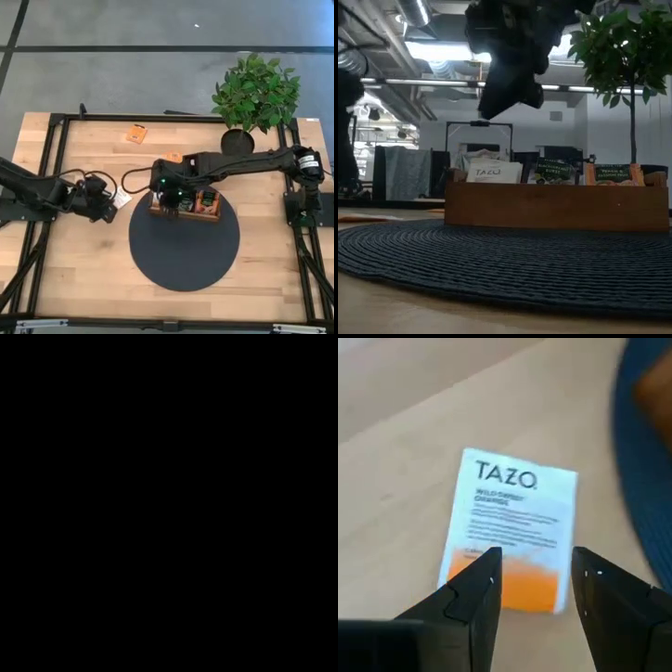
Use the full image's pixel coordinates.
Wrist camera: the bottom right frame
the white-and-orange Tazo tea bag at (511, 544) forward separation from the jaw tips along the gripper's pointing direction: 4.6 cm
